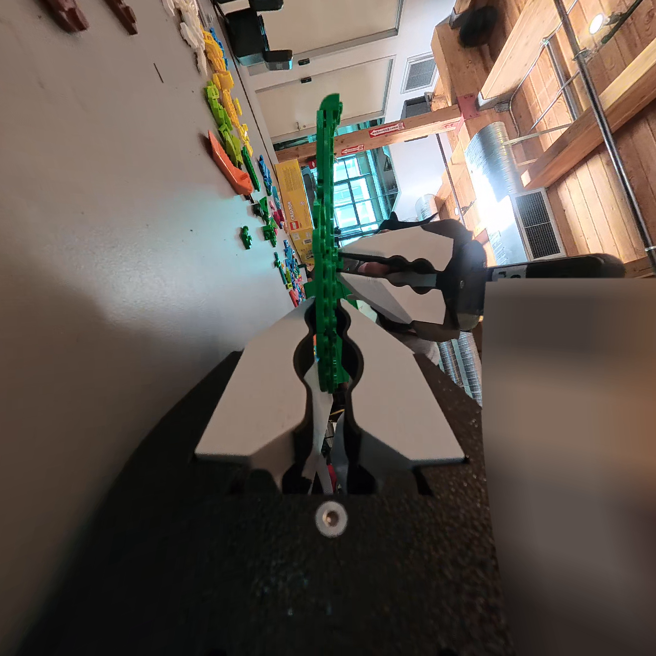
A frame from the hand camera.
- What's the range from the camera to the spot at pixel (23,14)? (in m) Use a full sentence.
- Looking through the camera, the spot at pixel (23,14) is about 0.071 m away.
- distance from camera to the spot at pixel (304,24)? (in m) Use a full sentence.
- The range from the camera to the spot at pixel (304,24) is 3.308 m.
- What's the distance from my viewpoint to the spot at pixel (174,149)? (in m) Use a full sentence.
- The spot at pixel (174,149) appears at a camera distance of 0.141 m.
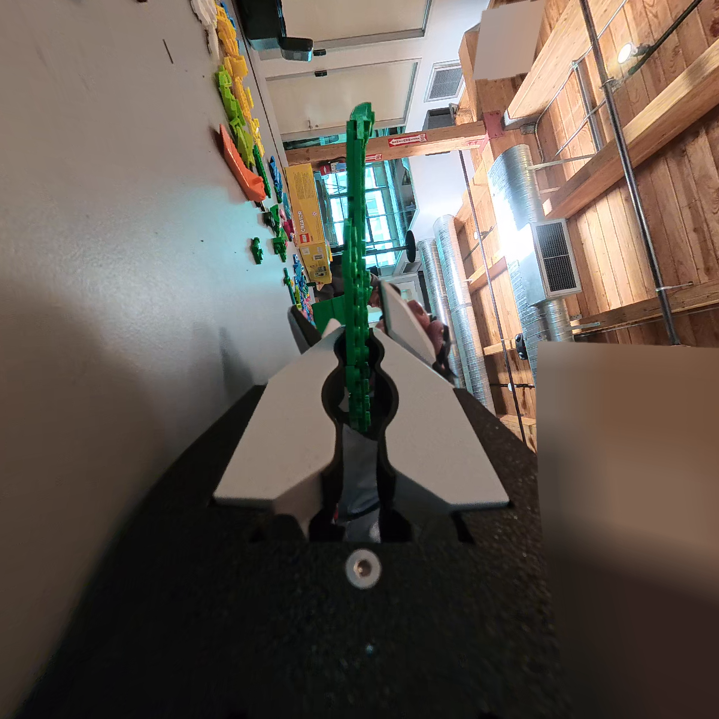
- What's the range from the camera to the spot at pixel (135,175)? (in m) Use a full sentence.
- Looking through the camera, the spot at pixel (135,175) is about 0.092 m away.
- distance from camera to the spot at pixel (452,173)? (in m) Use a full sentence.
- The range from the camera to the spot at pixel (452,173) is 4.893 m.
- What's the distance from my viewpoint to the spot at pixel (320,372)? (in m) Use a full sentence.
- The spot at pixel (320,372) appears at a camera distance of 0.100 m.
